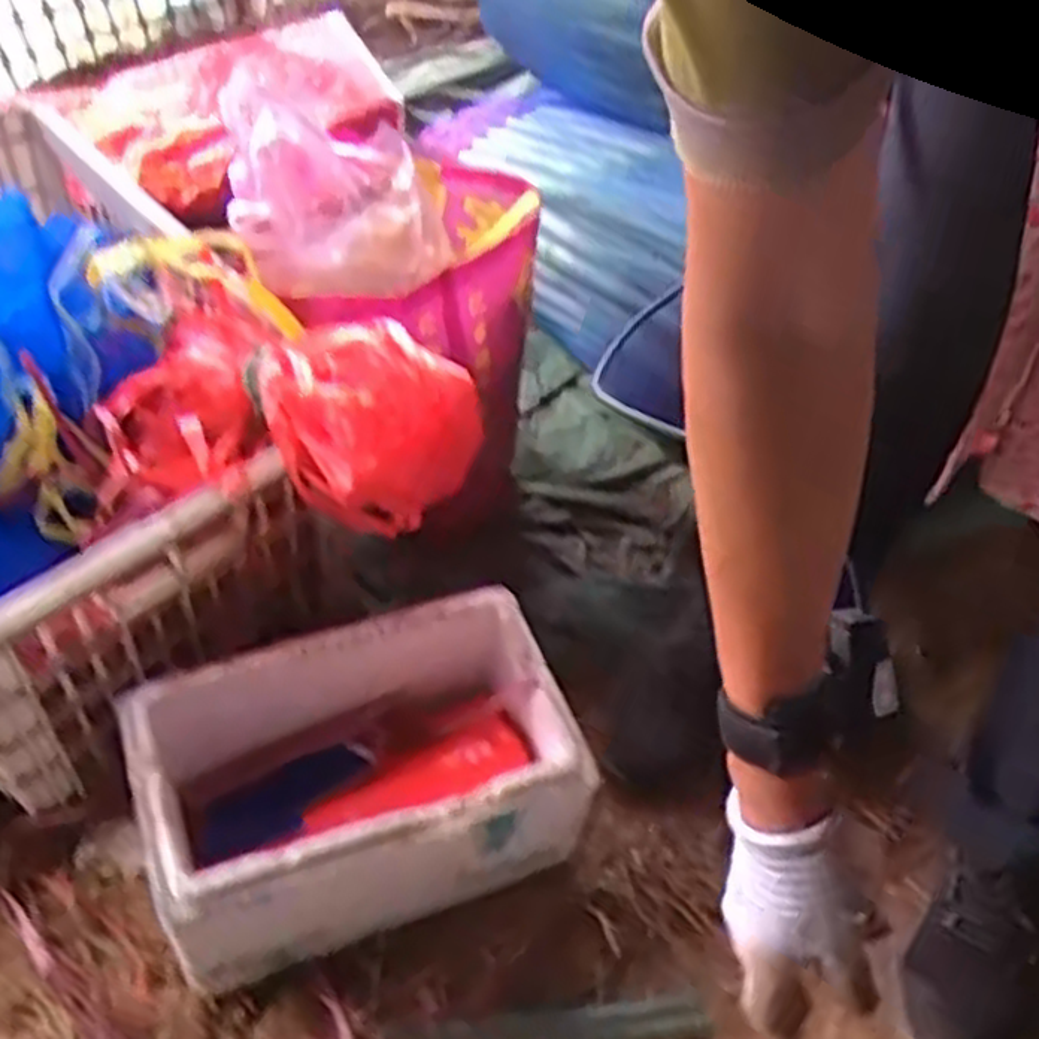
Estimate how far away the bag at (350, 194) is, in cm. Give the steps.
Endpoints: (279, 88), (279, 295)
True size ~ 16.2 cm
Size in the image = 295 - 88 = 207 px
Focal length ~ 1070 px
Depth = focal length * true size / size in the image = 1070 * 16.2 / 207 = 83.7 cm
